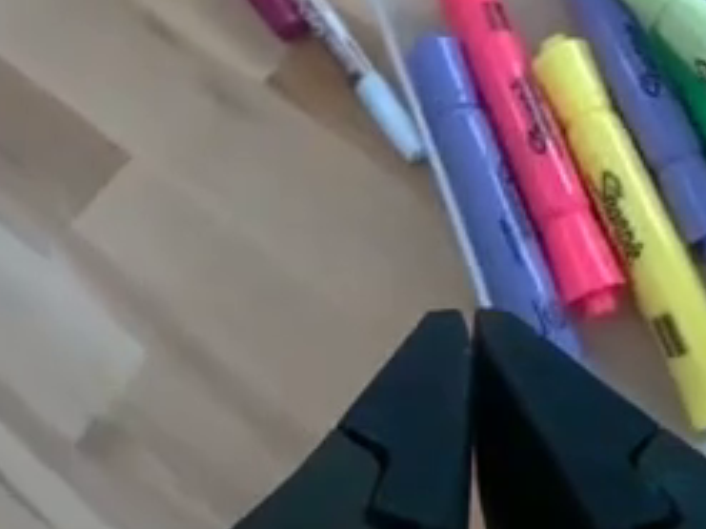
1. Between the point at 373,32 and the point at 607,430, which is nearer the lens?
point at 607,430
2. Work out how far the point at 353,510 is from the camera's viewpoint. [m] Leave out the unit.
0.06
3. Compute the depth of the point at 84,456 in camera coordinates. [m] Leave out the unit.
0.28
4. What is the direct line distance between the point at 607,430 and the point at 481,250? [m] Leave out the unit.
0.19
5. i need the depth for the point at 481,250
[m] Leave out the unit.
0.26
6. Find the depth of the point at 210,450. [m] Leave out the unit.
0.27
7. How far away does the point at 481,287 sit from the point where this was shot? [m] Leave out the unit.
0.26
